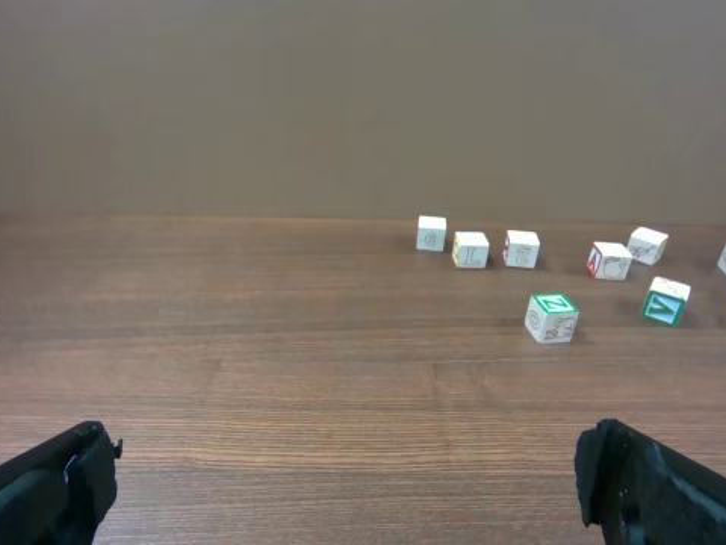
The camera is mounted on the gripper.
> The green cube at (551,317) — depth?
approx. 40.2cm
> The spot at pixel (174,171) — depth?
approx. 59.3cm
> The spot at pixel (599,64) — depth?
approx. 55.1cm
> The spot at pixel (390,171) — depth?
approx. 60.5cm
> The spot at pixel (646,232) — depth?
approx. 55.3cm
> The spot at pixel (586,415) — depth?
approx. 34.1cm
